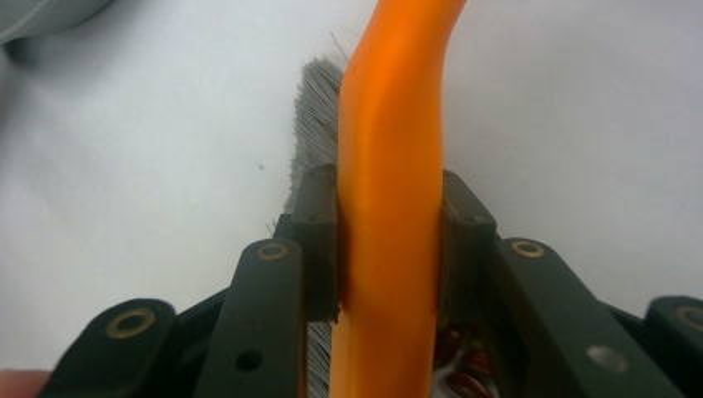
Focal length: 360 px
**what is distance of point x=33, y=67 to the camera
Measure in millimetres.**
Point x=33, y=67 has a depth from the camera of 207 mm.

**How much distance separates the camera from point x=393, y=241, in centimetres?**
From the viewpoint of this photo, point x=393, y=241 is 7.5 cm away.

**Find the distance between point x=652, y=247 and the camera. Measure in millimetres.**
From the lens, point x=652, y=247 is about 98 mm away.

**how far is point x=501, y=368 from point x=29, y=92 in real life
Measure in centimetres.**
A string stretched from point x=29, y=92 to point x=501, y=368 would measure 27.4 cm.

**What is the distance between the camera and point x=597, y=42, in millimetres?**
The camera is separated from point x=597, y=42 by 103 mm.

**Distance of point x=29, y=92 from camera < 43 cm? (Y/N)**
Y.

